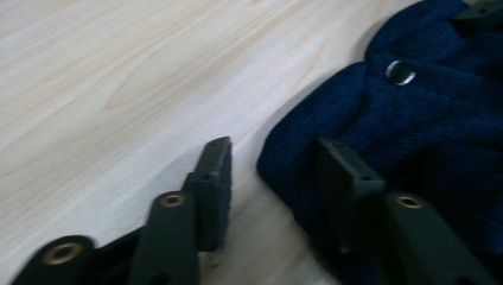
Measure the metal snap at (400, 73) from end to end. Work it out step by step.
Real span ≈ 1.2 cm
Edges: (386, 73), (415, 73)
Span in the image = 415 - 386 = 29 px
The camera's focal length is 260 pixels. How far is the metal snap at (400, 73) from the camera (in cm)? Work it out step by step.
Distance = focal length * real span / span in the image = 260 * 1.2 / 29 = 10.8 cm
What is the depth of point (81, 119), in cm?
11.6
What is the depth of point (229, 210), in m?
0.10
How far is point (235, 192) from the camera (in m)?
0.11
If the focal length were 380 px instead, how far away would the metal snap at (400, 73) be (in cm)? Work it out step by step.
Distance = focal length * real span / span in the image = 380 * 1.2 / 29 = 15.7 cm
